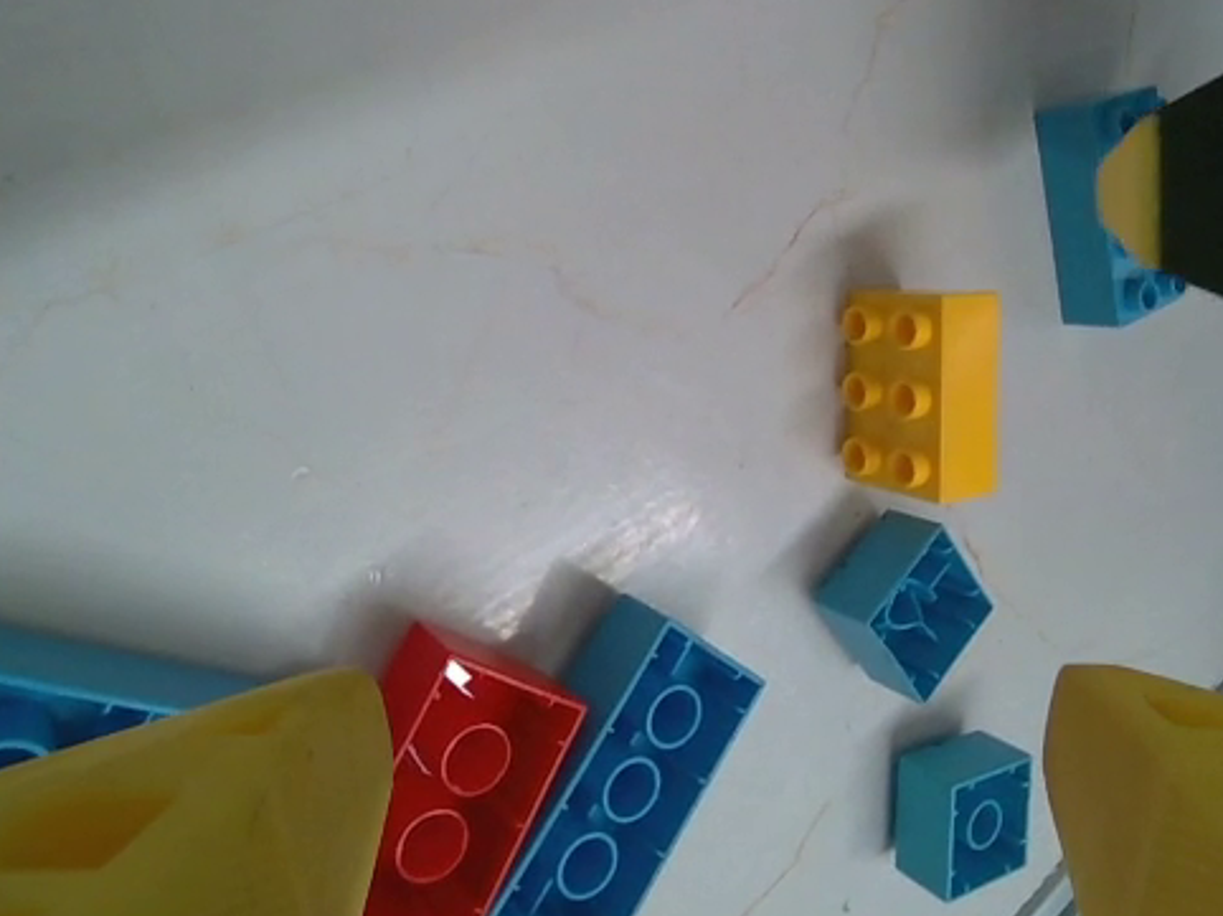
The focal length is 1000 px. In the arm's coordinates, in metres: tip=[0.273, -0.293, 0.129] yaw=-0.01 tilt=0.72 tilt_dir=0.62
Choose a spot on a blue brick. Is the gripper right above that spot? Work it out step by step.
Blue brick: at (904, 605)
Where the gripper would land: (368, 517)
Offset right in the image ≈ 0.128 m
Offset up in the image ≈ -0.037 m
Image right, in the arm's axes = (cos(yaw), sin(yaw)) = (cos(-0.01), sin(-0.01)) = (1.000, -0.010)
Image up, in the arm's axes = (-sin(yaw), cos(yaw)) = (0.010, 1.000)
Move = offset right * image right + offset up * image up = 0.128 * (1.000, -0.010) + (-0.037) * (0.010, 1.000) = (0.128, -0.038) m
Goal = tip + move = (0.273, -0.293) + (0.128, -0.038) = (0.401, -0.331) m
Distance to move = sqrt(0.128^2 + (-0.038)^2) = 0.134 m
Lined up (within 0.02 m)? 0.134 >= 0.02, so no
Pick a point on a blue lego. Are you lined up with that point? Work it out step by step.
Blue lego: at (965, 782)
Where the gripper would land: (368, 517)
Offset right in the image ≈ 0.141 m
Offset up in the image ≈ -0.084 m
Image right, in the arm's axes = (cos(yaw), sin(yaw)) = (cos(-0.01), sin(-0.01)) = (1.000, -0.010)
Image up, in the arm's axes = (-sin(yaw), cos(yaw)) = (0.010, 1.000)
Move = offset right * image right + offset up * image up = 0.141 * (1.000, -0.010) + (-0.084) * (0.010, 1.000) = (0.140, -0.085) m
Goal = tip + move = (0.273, -0.293) + (0.140, -0.085) = (0.413, -0.378) m
Distance to move = sqrt(0.140^2 + (-0.085)^2) = 0.164 m
Lined up (within 0.02 m)? 0.164 >= 0.02, so no
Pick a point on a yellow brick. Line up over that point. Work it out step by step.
Yellow brick: at (919, 364)
Where the gripper would land: (368, 517)
Offset right in the image ≈ 0.116 m
Offset up in the image ≈ 0.025 m
Image right, in the arm's axes = (cos(yaw), sin(yaw)) = (cos(-0.01), sin(-0.01)) = (1.000, -0.010)
Image up, in the arm's axes = (-sin(yaw), cos(yaw)) = (0.010, 1.000)
Move = offset right * image right + offset up * image up = 0.116 * (1.000, -0.010) + 0.025 * (0.010, 1.000) = (0.116, 0.024) m
Goal = tip + move = (0.273, -0.293) + (0.116, 0.024) = (0.389, -0.269) m
Distance to move = sqrt(0.116^2 + 0.024^2) = 0.118 m
Lined up before the move (within 0.02 m)? 0.118 >= 0.02, so no
